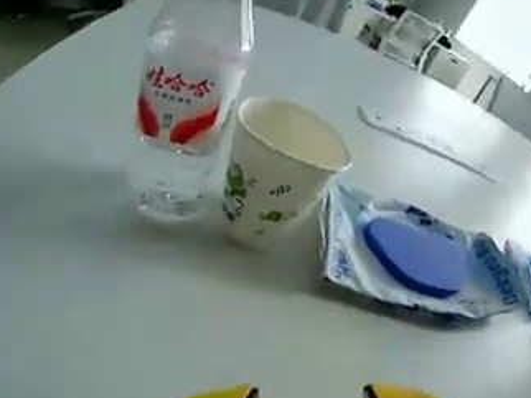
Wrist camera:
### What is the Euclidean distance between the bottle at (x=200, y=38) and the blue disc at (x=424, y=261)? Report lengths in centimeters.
around 23.0 centimeters

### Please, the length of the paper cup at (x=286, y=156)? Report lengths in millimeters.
around 87 millimeters

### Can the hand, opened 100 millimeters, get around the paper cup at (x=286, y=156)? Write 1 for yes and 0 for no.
1

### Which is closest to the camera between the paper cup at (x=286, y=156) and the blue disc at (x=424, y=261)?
the paper cup

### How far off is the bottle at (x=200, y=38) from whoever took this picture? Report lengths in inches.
around 5.4 inches

